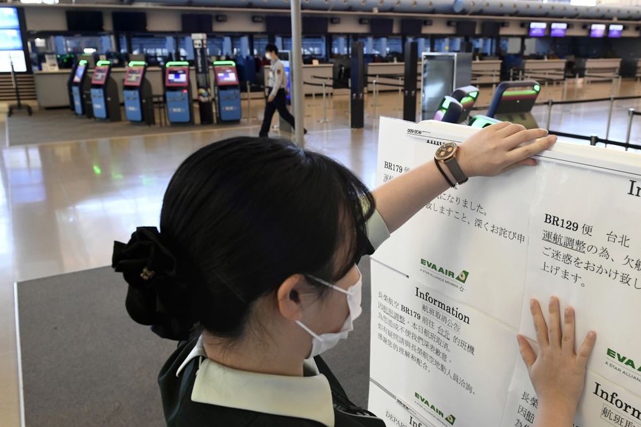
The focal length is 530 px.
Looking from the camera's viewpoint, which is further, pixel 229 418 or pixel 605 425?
pixel 605 425

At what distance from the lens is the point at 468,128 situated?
4.16 feet

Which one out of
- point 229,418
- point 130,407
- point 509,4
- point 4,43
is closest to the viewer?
point 229,418

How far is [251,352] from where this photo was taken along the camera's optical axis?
2.86 feet

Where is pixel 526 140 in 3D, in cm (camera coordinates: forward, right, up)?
(108, 43, 15)

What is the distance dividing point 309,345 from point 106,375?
2152 mm

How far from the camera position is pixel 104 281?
378 cm

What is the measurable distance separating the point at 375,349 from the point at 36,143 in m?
8.86

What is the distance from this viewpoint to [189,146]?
874 cm

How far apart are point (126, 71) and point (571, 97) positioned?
12.6 metres

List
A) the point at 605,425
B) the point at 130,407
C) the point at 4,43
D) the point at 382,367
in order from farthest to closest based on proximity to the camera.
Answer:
the point at 4,43
the point at 130,407
the point at 382,367
the point at 605,425

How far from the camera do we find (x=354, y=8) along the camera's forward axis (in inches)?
673

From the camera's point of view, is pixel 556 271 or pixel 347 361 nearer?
pixel 556 271

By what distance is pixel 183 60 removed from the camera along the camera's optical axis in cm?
1534

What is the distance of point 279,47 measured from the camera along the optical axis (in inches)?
780

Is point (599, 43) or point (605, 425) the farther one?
point (599, 43)

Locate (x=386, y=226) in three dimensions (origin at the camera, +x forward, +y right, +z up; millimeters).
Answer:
(1279, 161, -33)

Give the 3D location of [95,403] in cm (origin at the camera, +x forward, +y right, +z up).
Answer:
(250, -103, -87)

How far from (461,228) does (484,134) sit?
25 centimetres

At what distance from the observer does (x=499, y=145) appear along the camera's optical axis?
3.60ft

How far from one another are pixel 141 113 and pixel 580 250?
11.0 meters

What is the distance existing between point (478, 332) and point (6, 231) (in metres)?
4.75

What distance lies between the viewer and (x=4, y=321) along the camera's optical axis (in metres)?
3.28
